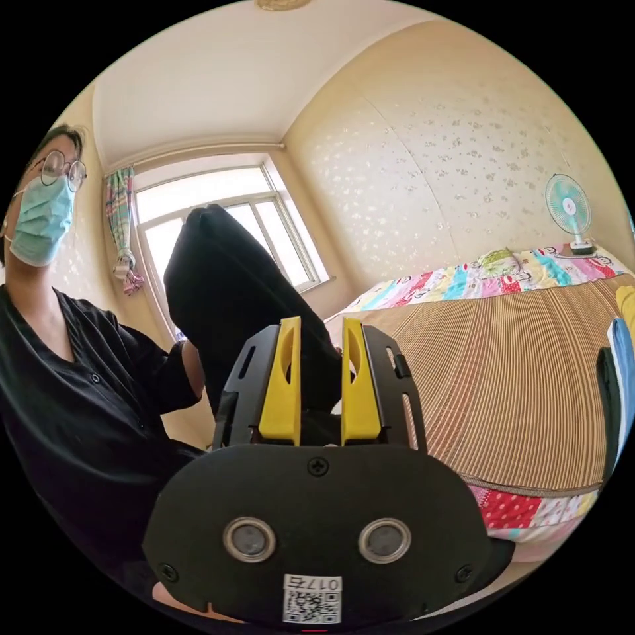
What depth would a depth sensor at the camera report for the surface at x=443, y=207? Tell me briefly. About 1.16m.
Compute the depth of the surface at x=231, y=170 in camera coordinates. Tell me briefly. Estimated at 1.90m.
Roughly how far is the surface at x=354, y=229 from the surface at x=355, y=192 in the actual scene? Tell me briefly. roughly 0.43m
For the log: distance between the surface at x=443, y=207 and the surface at x=231, y=170? Tell me briefly. Approximately 2.65m.
